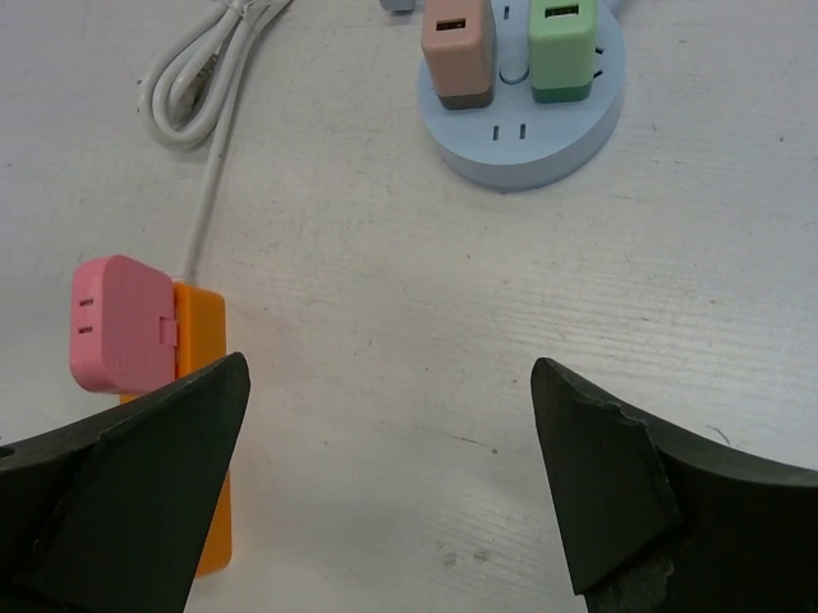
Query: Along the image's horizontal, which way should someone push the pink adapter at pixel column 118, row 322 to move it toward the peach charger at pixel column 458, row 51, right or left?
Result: right
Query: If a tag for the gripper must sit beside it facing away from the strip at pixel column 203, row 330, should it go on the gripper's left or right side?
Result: right
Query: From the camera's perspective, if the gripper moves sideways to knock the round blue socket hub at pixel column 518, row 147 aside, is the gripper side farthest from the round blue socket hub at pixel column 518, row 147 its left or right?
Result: left
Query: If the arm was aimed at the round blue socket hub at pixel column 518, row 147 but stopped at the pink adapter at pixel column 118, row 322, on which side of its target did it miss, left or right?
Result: left
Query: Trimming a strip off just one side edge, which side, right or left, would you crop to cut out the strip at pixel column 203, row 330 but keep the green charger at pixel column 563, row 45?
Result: left
